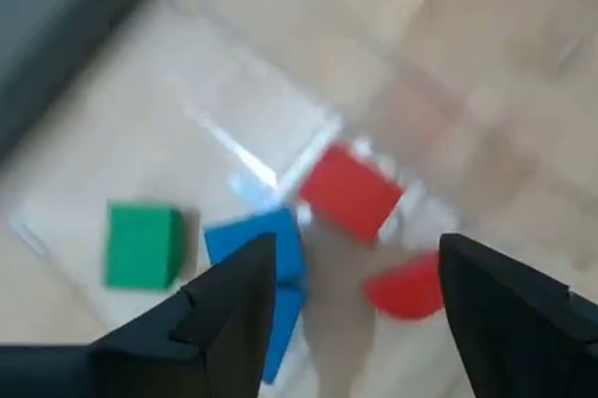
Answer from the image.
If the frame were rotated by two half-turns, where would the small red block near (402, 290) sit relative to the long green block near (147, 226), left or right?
right
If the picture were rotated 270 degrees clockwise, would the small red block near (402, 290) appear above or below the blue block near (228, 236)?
above
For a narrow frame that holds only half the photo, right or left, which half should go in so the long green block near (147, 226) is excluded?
right
